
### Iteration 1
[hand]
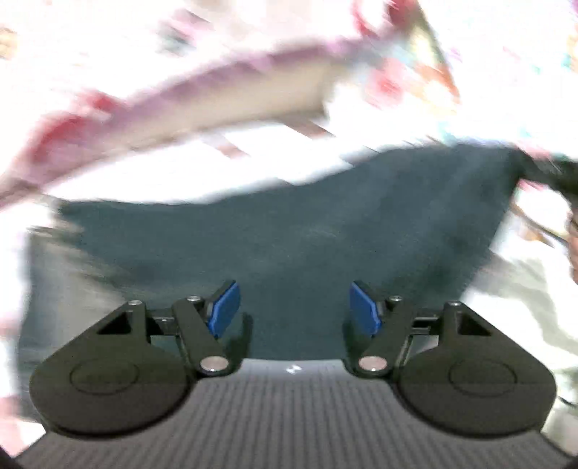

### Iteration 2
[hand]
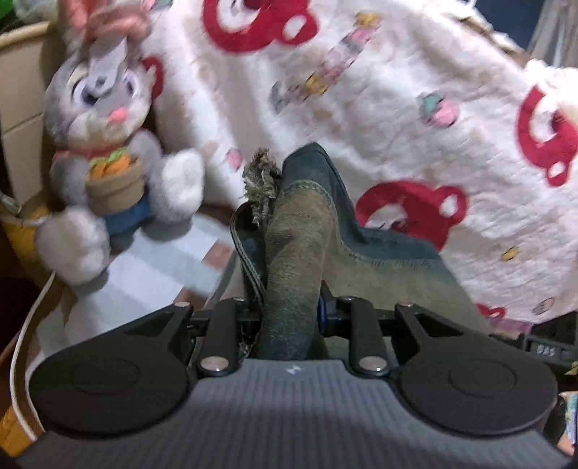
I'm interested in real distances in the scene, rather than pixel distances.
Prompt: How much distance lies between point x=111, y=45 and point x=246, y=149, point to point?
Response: 305 millimeters

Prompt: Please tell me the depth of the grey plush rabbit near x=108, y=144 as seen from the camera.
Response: 308 millimeters

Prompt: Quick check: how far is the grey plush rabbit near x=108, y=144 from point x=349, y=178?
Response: 394 millimeters

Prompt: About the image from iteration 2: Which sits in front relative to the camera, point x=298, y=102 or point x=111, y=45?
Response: point x=111, y=45

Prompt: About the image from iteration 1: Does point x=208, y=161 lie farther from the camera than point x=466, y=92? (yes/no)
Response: no

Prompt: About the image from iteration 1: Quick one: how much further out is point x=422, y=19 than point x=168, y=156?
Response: 120 millimeters

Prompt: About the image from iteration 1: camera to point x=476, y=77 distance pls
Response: 491 millimeters

